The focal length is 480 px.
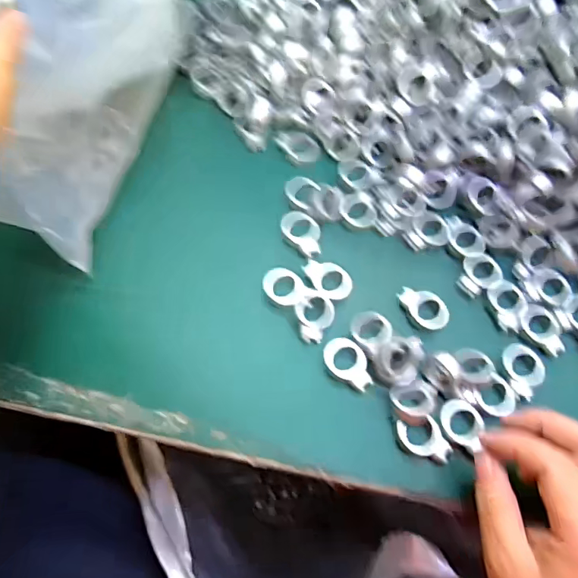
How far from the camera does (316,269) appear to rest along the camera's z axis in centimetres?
35.0

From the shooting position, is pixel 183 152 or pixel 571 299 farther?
pixel 183 152

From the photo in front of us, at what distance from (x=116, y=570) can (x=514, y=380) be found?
0.34m

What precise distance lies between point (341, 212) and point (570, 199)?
0.591ft

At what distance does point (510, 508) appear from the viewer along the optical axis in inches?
10.09

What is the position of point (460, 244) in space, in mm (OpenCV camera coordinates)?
(134, -35, 374)

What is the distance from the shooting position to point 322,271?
0.35 meters

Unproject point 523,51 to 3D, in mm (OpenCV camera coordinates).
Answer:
(193, -196, 396)

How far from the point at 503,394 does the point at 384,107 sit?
0.787ft

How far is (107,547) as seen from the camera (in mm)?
395

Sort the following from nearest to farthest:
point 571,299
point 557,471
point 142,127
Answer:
point 557,471 < point 571,299 < point 142,127

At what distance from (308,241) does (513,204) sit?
0.16m

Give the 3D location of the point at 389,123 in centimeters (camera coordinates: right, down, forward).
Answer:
(8.3, -13.7, 39.8)

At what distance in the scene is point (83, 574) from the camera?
38.1 centimetres

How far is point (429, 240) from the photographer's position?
1.204ft

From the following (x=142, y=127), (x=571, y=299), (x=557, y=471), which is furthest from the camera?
(x=142, y=127)

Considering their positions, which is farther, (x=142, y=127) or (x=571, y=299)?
(x=142, y=127)

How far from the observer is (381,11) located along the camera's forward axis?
0.40 m

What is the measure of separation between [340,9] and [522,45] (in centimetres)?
15.3

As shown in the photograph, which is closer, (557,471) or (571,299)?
(557,471)

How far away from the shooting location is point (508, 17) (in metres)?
0.40

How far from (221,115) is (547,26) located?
0.27m

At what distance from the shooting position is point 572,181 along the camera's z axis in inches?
14.67
